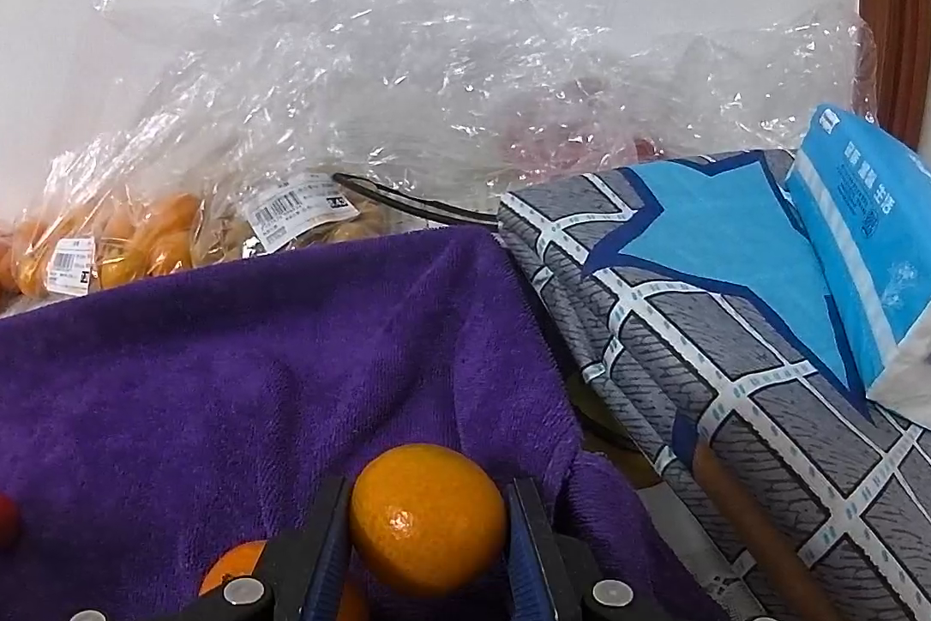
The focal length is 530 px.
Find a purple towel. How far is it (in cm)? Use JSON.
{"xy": [163, 423], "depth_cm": 19.5}
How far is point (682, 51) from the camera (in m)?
0.301
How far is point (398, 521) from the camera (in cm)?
10.1
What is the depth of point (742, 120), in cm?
28.0
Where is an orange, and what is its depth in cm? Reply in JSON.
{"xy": [429, 523], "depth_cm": 10.0}
